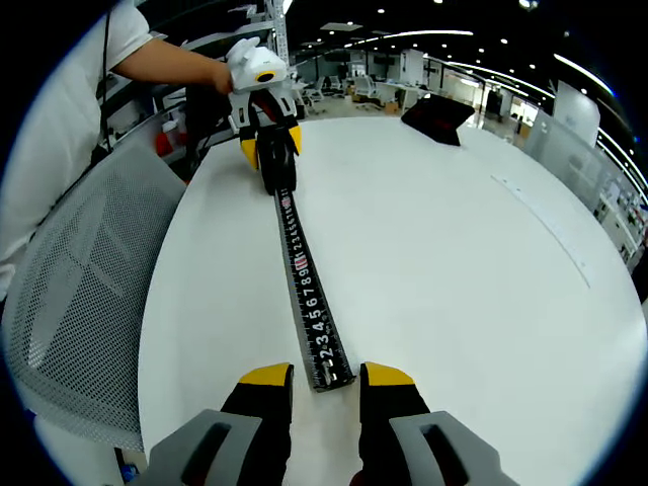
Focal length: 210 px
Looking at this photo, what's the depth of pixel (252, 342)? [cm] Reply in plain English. From the lens, pixel (252, 342) is about 14.7 cm away.
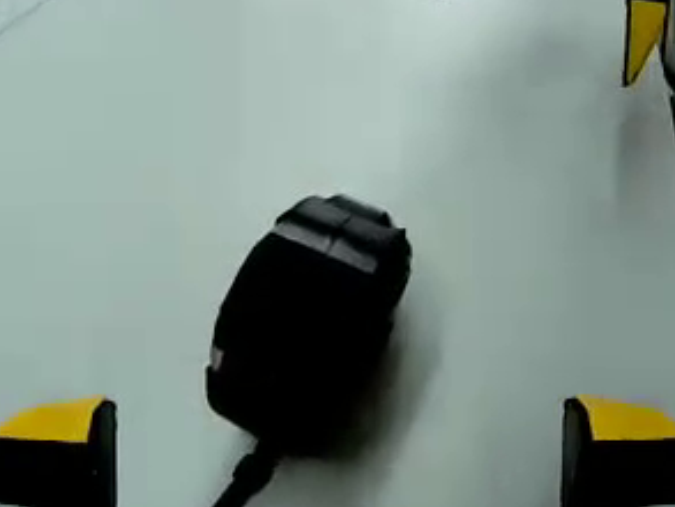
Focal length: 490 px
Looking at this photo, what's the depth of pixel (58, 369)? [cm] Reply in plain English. From the lens, pixel (58, 369) is about 20.2 cm away.
